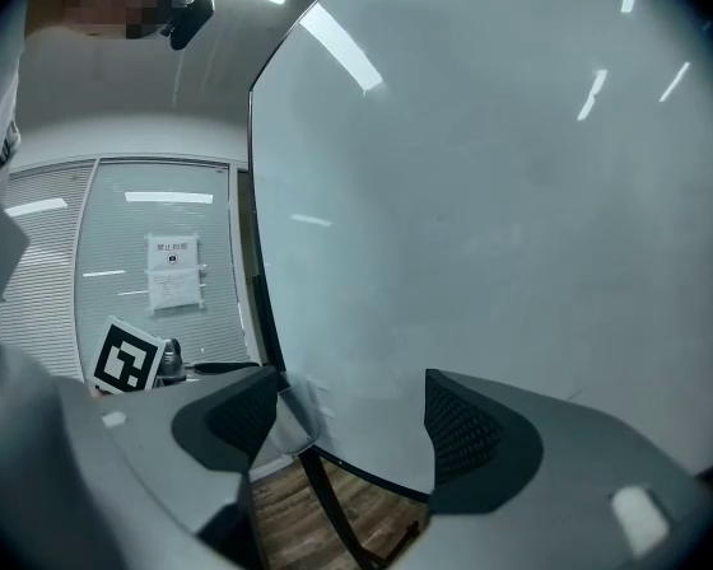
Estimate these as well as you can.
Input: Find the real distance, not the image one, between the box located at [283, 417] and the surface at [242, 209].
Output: approximately 154.3 cm
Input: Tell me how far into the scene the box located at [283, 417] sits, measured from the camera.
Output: approximately 20.6 cm
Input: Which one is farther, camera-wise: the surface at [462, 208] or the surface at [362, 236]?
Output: the surface at [362, 236]
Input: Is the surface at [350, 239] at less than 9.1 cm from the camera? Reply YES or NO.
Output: NO
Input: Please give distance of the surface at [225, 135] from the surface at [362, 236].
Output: approximately 200.8 cm
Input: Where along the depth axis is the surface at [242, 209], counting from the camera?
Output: approximately 129.5 cm
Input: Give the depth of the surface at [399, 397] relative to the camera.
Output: approximately 15.7 cm
